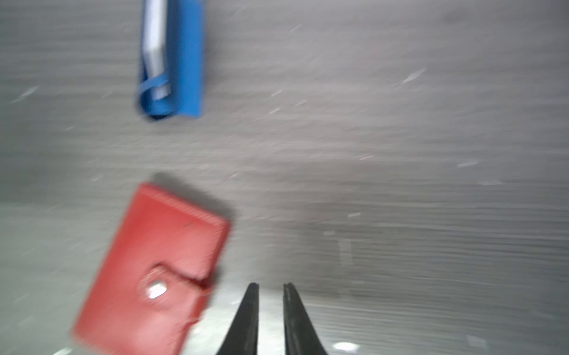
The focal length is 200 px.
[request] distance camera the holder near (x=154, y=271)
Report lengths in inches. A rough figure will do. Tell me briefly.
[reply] Roughly 5 inches from the viewpoint.
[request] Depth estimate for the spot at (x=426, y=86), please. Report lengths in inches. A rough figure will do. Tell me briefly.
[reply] 6 inches or so.
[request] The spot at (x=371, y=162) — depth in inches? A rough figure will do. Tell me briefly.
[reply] 6 inches, roughly.
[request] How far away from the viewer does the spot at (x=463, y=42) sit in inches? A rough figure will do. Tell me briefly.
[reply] The camera is 6 inches from the spot at (x=463, y=42).
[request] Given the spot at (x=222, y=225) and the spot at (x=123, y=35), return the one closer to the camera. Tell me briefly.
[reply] The spot at (x=222, y=225), it seems.
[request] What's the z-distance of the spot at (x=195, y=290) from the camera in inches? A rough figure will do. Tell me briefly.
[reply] Close to 5 inches.
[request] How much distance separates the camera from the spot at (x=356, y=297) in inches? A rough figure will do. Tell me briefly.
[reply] Close to 5 inches.
